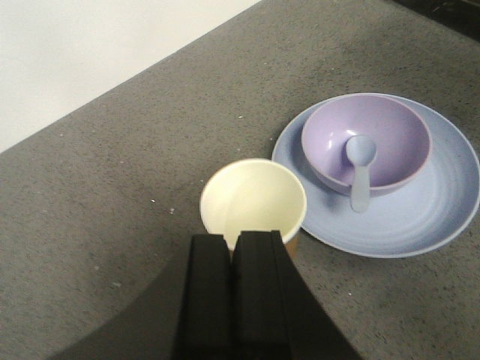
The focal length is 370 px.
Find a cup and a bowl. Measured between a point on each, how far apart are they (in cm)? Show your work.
Cup: pixel (253, 194), depth ≈ 35.4 cm
Bowl: pixel (399, 131), depth ≈ 43.7 cm
Gap in the image plane ≈ 18.9 cm
Depth gap = 43.7 − 35.4 = 8.3 cm
Straight-line distance = √(gap in the image plane² + depth gap²) = √(18.9² + 8.3²) = 20.6 cm
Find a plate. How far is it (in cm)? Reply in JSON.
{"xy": [410, 221], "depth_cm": 40.2}
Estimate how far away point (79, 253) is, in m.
0.46
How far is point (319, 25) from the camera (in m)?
0.62
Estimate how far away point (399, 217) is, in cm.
40.8
